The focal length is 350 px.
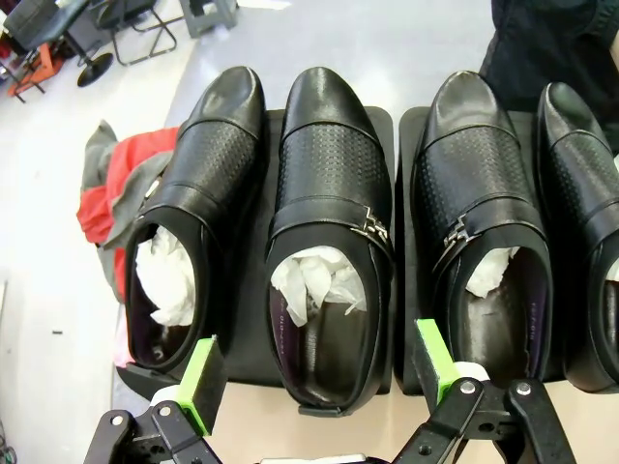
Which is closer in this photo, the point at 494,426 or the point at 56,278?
the point at 494,426

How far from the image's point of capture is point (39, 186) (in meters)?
1.863

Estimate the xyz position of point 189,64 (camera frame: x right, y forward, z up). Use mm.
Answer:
(-772, 1931, 1096)

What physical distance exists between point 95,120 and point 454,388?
8.321 feet

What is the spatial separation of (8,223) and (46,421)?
4.692 ft

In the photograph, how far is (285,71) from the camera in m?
1.727

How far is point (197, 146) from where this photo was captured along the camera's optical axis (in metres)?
0.270

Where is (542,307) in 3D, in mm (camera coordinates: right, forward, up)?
(153, 194, -46)

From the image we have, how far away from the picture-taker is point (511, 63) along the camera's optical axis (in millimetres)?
453

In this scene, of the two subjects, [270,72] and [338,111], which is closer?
[338,111]

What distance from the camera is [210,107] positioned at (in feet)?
0.946

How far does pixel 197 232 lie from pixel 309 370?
0.393 ft

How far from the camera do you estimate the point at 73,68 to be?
235.0cm

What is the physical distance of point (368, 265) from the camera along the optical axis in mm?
204

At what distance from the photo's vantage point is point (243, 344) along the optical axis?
300 millimetres

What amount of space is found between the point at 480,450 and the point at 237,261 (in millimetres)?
314

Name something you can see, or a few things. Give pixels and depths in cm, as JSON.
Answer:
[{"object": "red cloth", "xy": [116, 185], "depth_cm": 62.4}, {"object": "stand", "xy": [250, 333], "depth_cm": 30.0}, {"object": "shoe", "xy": [480, 208], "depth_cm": 20.3}]

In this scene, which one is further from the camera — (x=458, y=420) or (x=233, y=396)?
(x=233, y=396)
